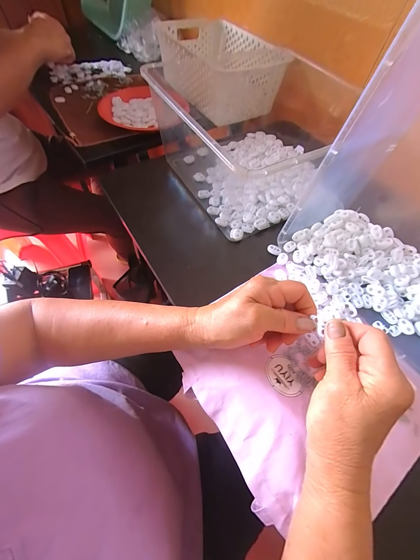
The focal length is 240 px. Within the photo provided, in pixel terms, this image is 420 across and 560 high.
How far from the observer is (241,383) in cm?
26.2

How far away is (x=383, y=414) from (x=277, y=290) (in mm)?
121

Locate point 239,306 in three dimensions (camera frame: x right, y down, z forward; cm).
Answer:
(2.8, 2.5, 22.4)

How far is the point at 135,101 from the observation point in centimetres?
54.2

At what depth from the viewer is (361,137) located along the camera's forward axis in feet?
0.888

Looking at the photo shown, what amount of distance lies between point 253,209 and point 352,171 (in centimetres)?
14.9

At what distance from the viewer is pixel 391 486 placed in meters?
0.229

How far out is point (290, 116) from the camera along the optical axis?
645 mm

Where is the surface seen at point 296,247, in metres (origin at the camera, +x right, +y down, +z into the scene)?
(0.134, -0.051, 0.365)

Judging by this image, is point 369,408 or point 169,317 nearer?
point 369,408

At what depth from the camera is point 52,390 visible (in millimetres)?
240

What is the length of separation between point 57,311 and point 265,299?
245 millimetres

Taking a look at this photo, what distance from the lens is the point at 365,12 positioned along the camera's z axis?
1.384 feet

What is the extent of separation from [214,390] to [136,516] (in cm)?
12.7

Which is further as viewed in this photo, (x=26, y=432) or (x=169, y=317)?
(x=169, y=317)

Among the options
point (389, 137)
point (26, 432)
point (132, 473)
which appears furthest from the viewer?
point (389, 137)

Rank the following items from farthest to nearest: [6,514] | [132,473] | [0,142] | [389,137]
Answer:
[0,142] > [389,137] > [132,473] > [6,514]

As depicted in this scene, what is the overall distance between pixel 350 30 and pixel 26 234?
934 mm

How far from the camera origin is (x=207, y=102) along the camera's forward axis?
0.543 metres

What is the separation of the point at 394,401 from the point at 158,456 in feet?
1.022

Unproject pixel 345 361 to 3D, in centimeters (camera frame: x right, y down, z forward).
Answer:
(11.2, 6.7, 19.5)

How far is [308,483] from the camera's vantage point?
18.9 cm

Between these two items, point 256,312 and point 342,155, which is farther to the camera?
point 342,155
